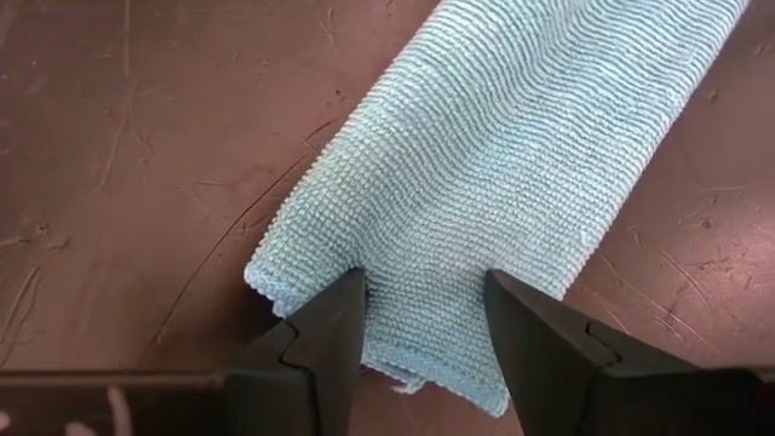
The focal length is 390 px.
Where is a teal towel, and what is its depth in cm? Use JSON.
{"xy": [509, 159], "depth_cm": 11.3}
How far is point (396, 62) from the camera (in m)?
0.105
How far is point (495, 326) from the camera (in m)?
0.097
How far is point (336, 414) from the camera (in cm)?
7.4
